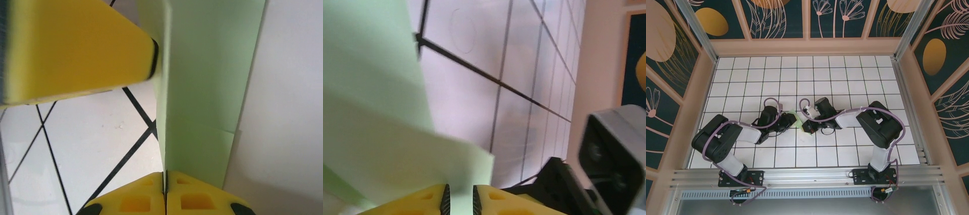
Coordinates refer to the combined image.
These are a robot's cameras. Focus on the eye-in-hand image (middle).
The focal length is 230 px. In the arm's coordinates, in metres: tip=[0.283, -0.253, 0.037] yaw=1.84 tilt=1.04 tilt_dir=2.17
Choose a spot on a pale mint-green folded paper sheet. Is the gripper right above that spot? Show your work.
Pale mint-green folded paper sheet: at (361, 86)
Going straight down, the gripper lands at: (425, 183)
Error right in the image ≈ -0.020 m
Error up in the image ≈ 0.044 m
Image right, in the arm's axes = (cos(yaw), sin(yaw)) = (cos(1.84), sin(1.84)) = (-0.266, 0.964)
Image up, in the arm's axes = (-sin(yaw), cos(yaw)) = (-0.964, -0.266)
Move = error right × image right + error up × image up = -0.020 × (-0.266, 0.964) + 0.044 × (-0.964, -0.266) = (-0.037, -0.031) m
New position = tip + move = (0.283, -0.253) + (-0.037, -0.031) = (0.246, -0.284) m
Distance to move = √((-0.037)² + (-0.031)²) = 0.048 m
Lined up (within 0.02 m)? 0.048 ≥ 0.02, so no
